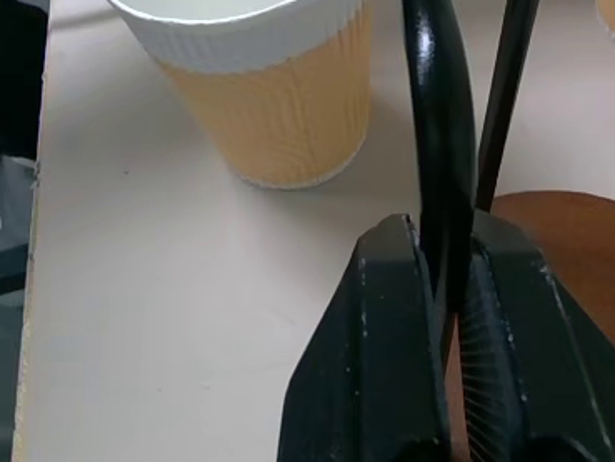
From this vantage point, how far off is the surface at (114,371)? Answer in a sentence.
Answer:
The camera sees the surface at (114,371) at a depth of 21.3 cm.
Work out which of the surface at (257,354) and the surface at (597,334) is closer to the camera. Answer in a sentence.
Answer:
For the surface at (257,354) versus the surface at (597,334), closer to the camera is the surface at (597,334).
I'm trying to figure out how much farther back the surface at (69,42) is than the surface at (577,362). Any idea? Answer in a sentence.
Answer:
Seen from the camera, the surface at (69,42) lies further off than the surface at (577,362) by about 21.9 cm.
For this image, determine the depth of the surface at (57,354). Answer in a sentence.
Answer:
The estimated depth of the surface at (57,354) from the camera is 21.8 cm.
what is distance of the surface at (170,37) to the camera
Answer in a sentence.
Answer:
The camera's distance to the surface at (170,37) comes out to 16.4 cm.
